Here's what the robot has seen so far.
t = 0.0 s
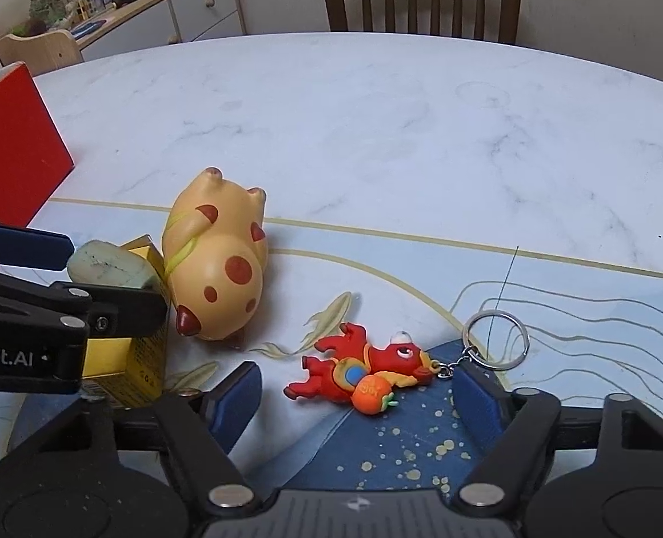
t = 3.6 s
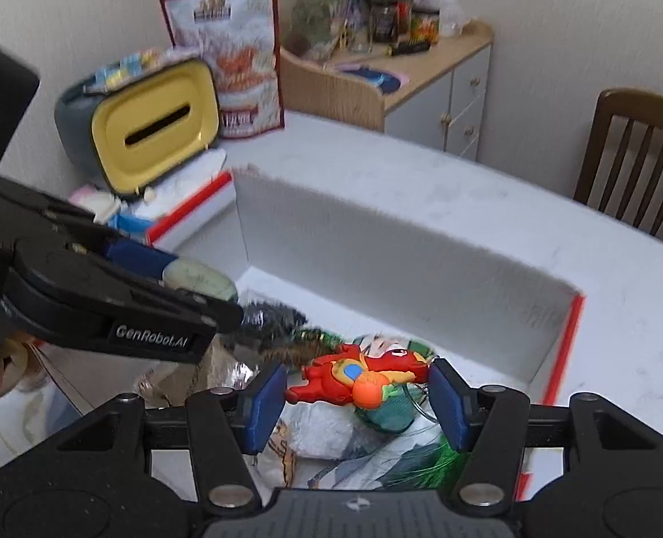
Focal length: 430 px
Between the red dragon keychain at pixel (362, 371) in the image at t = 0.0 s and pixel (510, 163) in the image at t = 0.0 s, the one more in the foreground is the red dragon keychain at pixel (362, 371) in the image at t = 0.0 s.
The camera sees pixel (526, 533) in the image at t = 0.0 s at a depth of 45 millimetres.
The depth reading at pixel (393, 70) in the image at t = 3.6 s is 701 millimetres.
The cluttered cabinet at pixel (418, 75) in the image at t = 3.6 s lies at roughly 686 millimetres from the camera.
